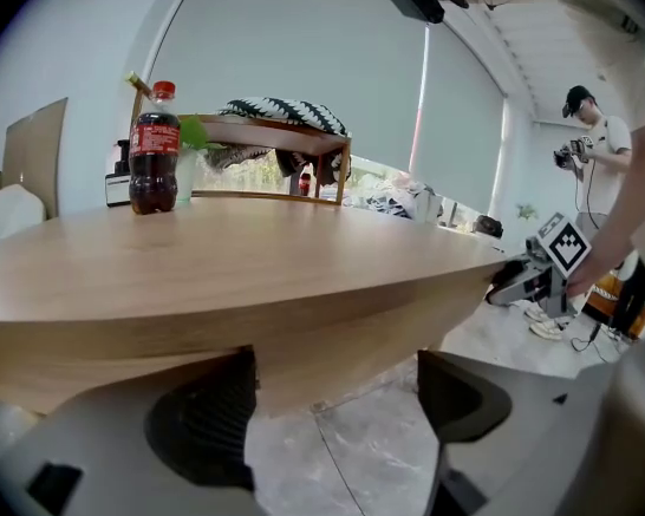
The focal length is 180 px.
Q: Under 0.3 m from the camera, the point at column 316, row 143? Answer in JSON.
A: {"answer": false}
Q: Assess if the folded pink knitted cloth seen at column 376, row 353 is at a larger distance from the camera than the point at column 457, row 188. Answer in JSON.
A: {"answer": null}
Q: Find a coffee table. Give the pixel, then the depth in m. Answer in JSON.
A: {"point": [233, 268], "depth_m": 0.068}
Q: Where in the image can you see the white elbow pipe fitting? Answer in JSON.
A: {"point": null}
